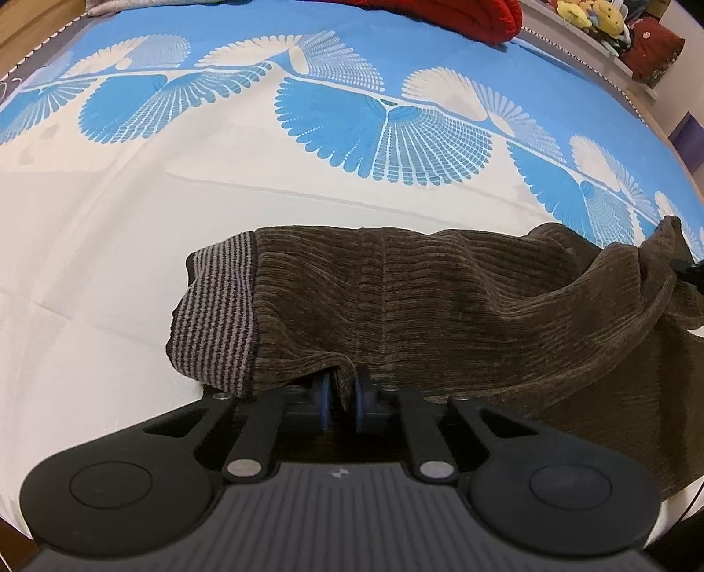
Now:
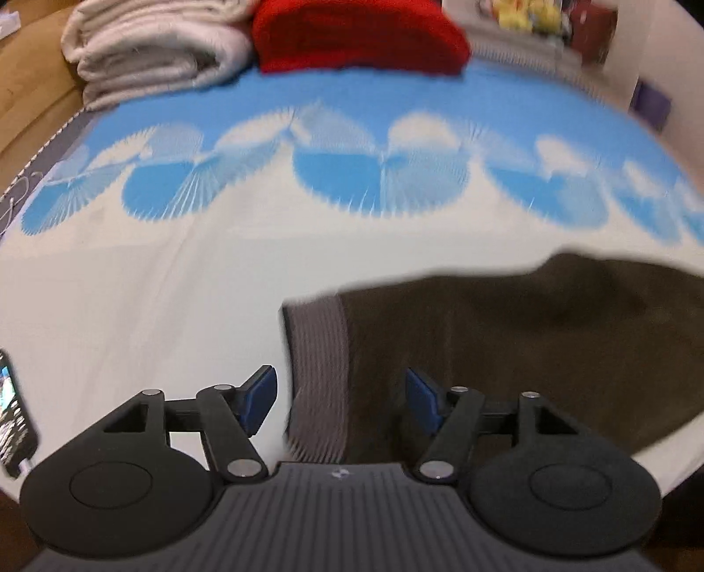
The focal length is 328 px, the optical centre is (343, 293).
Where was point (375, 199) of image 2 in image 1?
[369, 152]
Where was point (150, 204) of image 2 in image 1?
[105, 123]
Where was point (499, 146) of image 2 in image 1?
[531, 129]
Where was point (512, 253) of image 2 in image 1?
hidden
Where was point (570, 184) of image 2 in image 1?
[601, 197]
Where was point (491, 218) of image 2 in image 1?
[505, 211]
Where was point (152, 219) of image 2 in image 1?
[100, 141]
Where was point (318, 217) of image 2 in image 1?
[287, 163]
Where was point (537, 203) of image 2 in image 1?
[561, 207]
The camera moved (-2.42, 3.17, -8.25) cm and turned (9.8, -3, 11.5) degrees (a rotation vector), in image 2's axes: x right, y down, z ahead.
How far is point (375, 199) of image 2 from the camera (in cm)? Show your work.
Same point in image 1: (369, 152)
Lens distortion: too large to triangulate
Depth by eye: about 40.4 cm
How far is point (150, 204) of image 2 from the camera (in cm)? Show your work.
Same point in image 1: (105, 123)
Lens distortion: too large to triangulate
Depth by eye: about 39.6 cm
